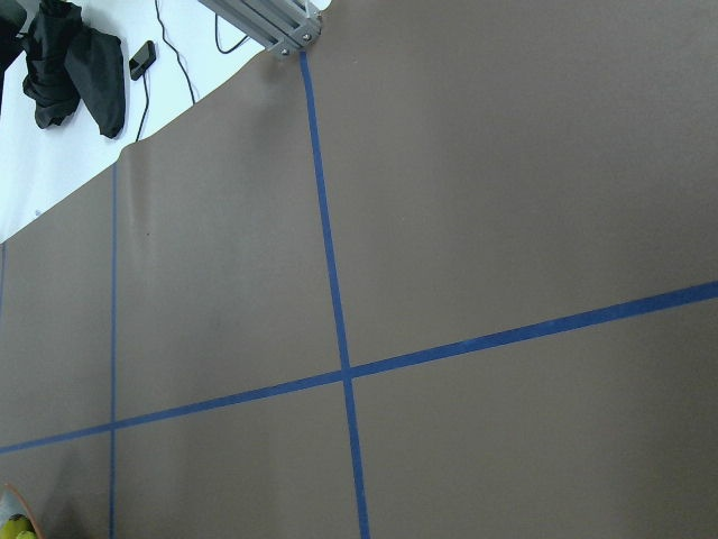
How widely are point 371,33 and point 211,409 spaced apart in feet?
1.46

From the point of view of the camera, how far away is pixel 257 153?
0.61 m

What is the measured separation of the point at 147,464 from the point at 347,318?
35.0 centimetres

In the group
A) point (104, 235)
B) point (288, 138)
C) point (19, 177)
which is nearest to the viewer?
point (288, 138)

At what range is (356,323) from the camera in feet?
1.60

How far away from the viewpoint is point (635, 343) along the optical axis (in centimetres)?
35.0

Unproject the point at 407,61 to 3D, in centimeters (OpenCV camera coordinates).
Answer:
(4.7, -20.1, 50.3)

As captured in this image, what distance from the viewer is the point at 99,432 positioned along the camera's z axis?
2.347ft

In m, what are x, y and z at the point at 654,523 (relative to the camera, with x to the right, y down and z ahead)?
(0.187, 0.162, 0.326)

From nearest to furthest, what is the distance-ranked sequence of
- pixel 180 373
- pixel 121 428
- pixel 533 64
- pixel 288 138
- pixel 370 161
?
pixel 533 64 < pixel 370 161 < pixel 288 138 < pixel 180 373 < pixel 121 428

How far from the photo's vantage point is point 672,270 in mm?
344

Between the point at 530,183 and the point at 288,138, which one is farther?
the point at 288,138

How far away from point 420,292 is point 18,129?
1.38m

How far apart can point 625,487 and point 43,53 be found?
1289 mm

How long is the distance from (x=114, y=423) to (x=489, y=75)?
63.3 cm

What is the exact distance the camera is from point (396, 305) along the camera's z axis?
1.530ft

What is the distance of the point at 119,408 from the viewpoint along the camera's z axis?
0.70 m

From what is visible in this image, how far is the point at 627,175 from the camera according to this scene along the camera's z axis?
0.37 meters

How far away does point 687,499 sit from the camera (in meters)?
0.32

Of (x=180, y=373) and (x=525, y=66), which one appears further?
(x=180, y=373)

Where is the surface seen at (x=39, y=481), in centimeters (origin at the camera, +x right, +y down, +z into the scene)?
(-49.0, 32.7, 78.9)

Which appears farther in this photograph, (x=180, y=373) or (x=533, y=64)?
(x=180, y=373)

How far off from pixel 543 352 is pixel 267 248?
0.32 metres
